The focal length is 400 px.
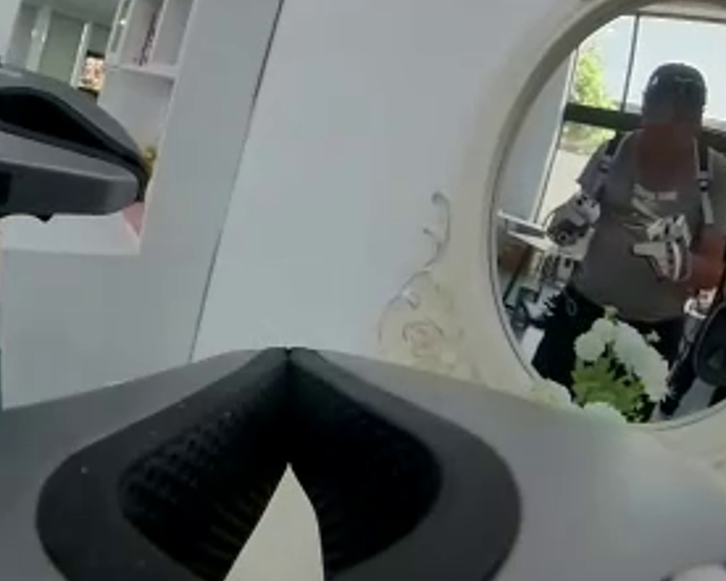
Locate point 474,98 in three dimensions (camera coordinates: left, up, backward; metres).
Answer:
(-0.196, 0.303, -0.600)

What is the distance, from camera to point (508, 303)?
63.7 cm

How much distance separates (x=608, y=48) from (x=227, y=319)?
1123 millimetres

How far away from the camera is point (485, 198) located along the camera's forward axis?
59.4 cm

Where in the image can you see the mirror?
(674, 219)

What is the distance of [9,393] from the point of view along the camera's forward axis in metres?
0.92

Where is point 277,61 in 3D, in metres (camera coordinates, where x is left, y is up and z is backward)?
(0.227, 0.616, -0.938)

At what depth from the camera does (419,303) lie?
69.5 centimetres

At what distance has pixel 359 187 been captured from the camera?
2.608 ft

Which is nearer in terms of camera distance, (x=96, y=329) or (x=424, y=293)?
(x=424, y=293)

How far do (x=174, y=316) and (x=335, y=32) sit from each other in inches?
38.35

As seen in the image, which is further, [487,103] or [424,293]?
[424,293]

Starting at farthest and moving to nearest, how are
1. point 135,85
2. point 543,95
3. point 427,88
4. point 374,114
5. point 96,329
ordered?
point 135,85 → point 96,329 → point 374,114 → point 427,88 → point 543,95

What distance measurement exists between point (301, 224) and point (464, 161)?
17.75 inches

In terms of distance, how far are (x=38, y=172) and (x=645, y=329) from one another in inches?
31.58

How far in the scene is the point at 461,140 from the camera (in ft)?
2.04

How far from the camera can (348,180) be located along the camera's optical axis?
0.81 meters

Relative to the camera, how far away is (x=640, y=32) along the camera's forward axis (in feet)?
1.44
